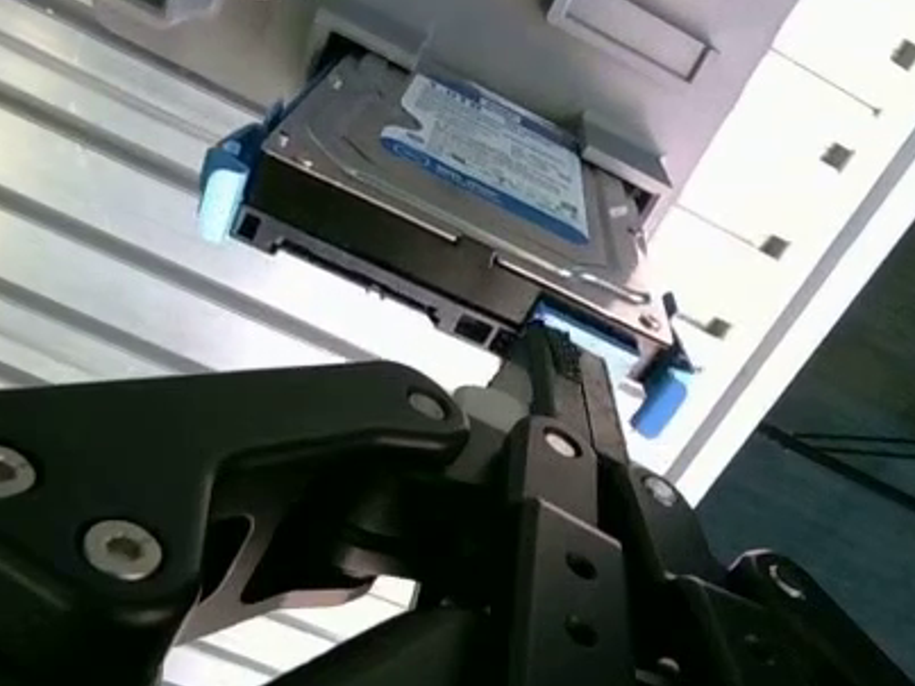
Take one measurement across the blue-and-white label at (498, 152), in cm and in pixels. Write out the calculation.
Real size ~ 5.8 cm
Edges: (402, 104), (584, 195)
Size in the image = sqrt((584 - 402)**2 + (195 - 104)**2) = 203 px
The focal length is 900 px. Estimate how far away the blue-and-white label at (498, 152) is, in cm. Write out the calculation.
Distance = focal length * real size / size in the image = 900 * 5.8 / 203 = 25.7 cm
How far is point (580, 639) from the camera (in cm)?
8.9
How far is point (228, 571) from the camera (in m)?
0.099
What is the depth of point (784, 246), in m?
0.352
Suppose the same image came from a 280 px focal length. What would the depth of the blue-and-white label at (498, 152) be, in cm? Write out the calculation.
Distance = focal length * real size / size in the image = 280 * 5.8 / 203 = 8.0 cm
